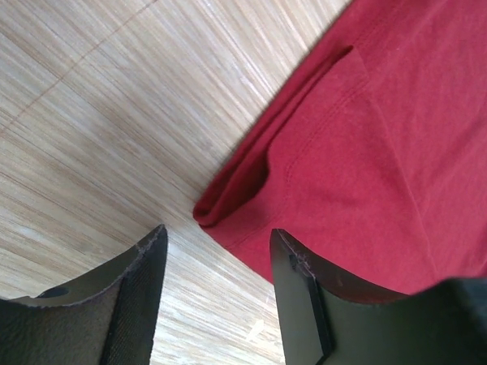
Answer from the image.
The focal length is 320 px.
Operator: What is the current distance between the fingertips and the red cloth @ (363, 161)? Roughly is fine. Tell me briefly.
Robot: About 0.12m straight-line.
